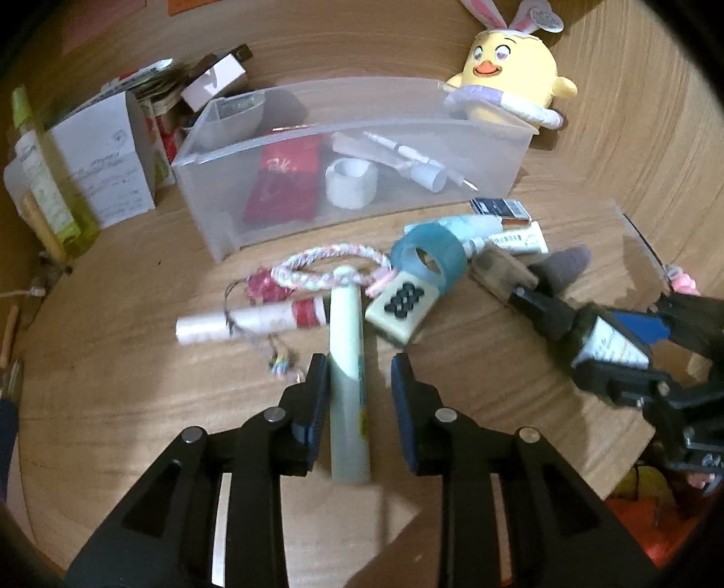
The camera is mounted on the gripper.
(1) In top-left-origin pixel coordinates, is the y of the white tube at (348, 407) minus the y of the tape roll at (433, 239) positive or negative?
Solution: positive
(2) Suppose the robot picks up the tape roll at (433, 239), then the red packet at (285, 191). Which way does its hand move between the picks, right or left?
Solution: left
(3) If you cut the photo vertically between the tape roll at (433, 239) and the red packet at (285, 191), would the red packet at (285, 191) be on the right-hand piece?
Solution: no
